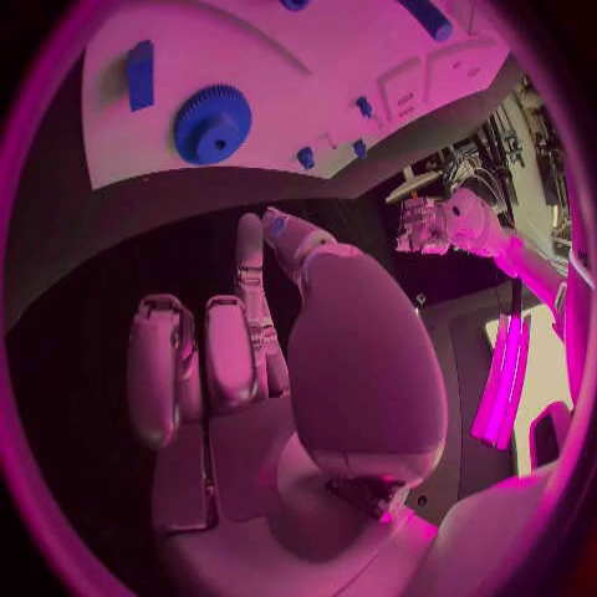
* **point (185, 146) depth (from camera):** 9 cm
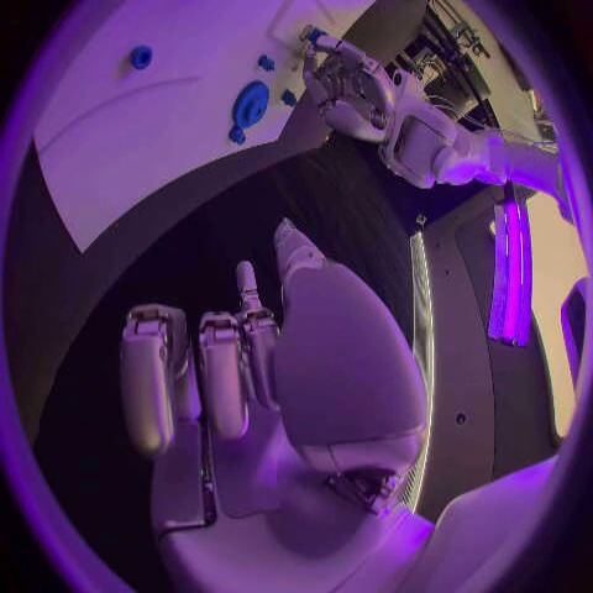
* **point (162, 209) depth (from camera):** 20 cm
